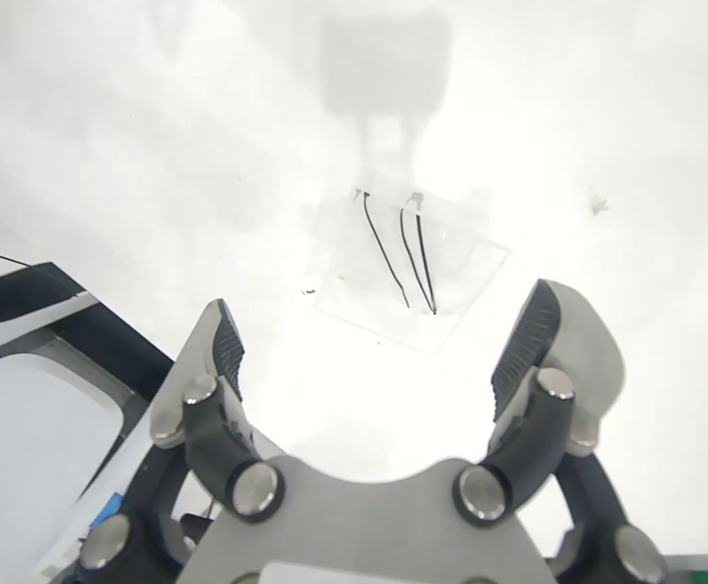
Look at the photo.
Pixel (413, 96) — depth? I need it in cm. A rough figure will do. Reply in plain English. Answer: The camera is 16 cm from pixel (413, 96).
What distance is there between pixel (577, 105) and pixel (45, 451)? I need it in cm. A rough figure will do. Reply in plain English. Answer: Estimated: 53 cm.
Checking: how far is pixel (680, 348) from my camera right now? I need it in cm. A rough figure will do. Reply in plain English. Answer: Roughly 20 cm.
